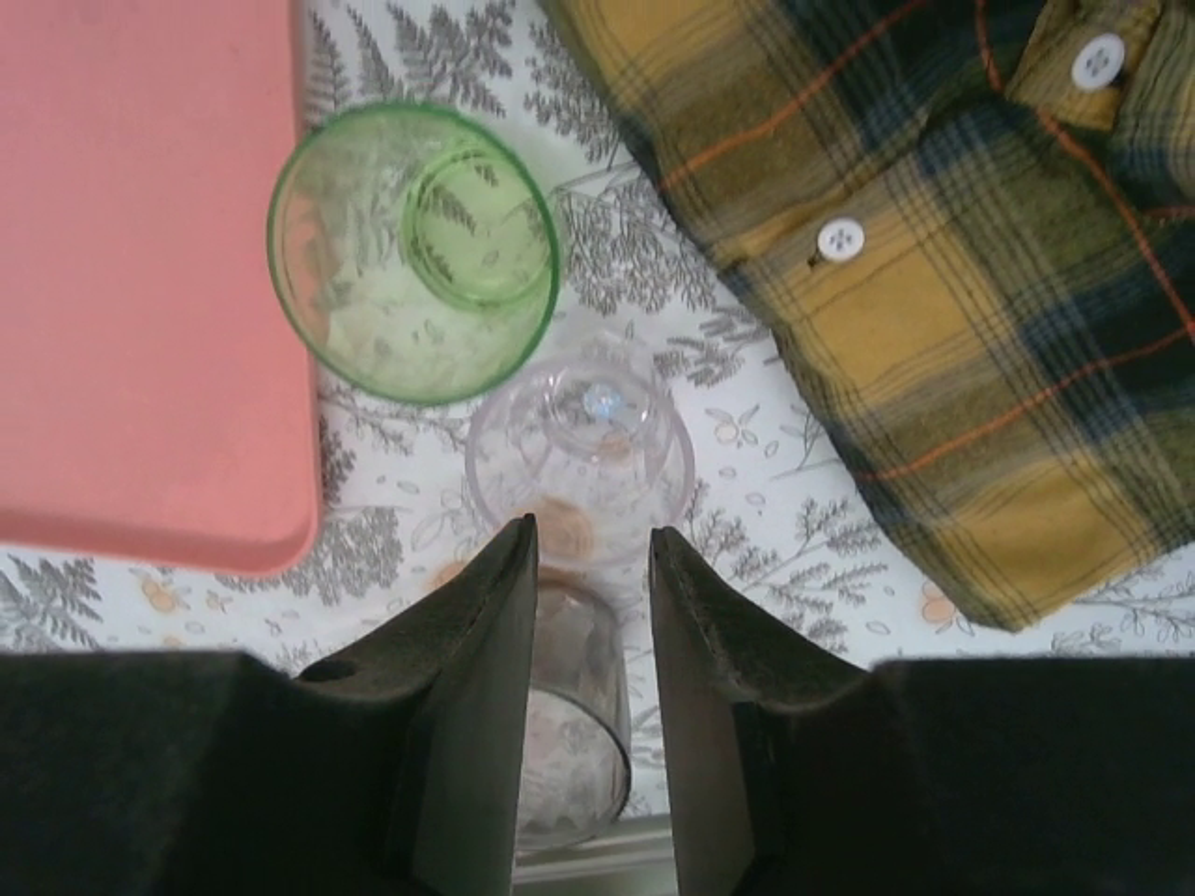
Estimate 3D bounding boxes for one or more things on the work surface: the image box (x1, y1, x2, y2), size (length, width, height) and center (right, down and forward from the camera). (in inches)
- green transparent cup: [267, 103, 562, 405]; [2.9, 2.5, 2.9]; [-1.9, -2.3, 8.5] in

